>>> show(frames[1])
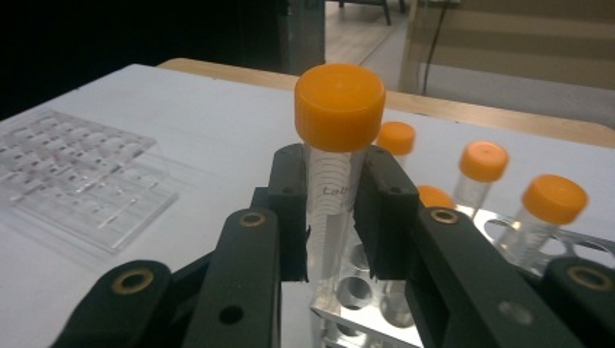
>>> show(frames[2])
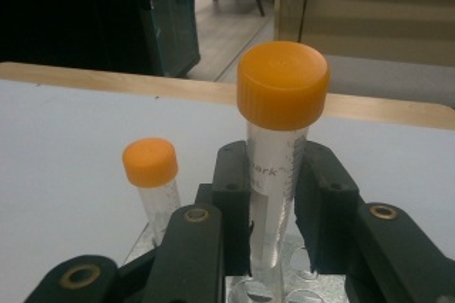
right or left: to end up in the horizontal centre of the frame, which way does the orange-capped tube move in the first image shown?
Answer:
left
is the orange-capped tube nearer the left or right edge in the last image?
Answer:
left
